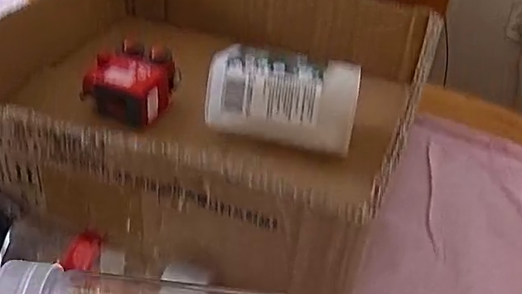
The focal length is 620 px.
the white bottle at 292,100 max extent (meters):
0.082
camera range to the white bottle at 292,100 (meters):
0.325
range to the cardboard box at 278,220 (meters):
0.244
